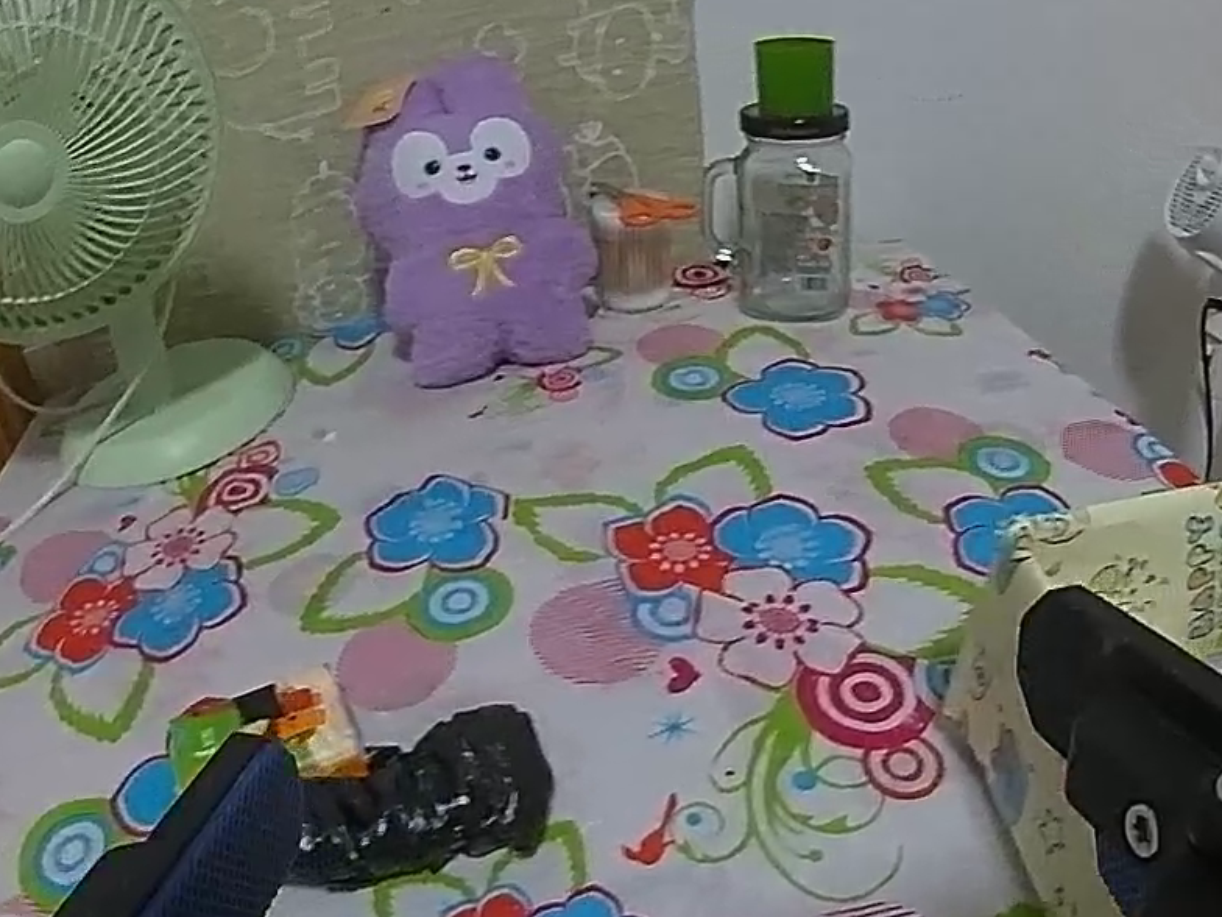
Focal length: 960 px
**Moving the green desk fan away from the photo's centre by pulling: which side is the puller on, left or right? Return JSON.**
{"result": "left"}

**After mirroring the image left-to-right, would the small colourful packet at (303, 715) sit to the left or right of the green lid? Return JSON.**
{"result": "right"}

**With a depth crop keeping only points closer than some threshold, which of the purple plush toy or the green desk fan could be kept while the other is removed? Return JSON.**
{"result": "the green desk fan"}

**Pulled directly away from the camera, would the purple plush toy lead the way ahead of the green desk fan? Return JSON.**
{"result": "yes"}

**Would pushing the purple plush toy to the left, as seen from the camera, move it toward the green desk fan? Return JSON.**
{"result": "yes"}

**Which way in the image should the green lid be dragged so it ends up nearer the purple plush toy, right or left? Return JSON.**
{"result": "left"}

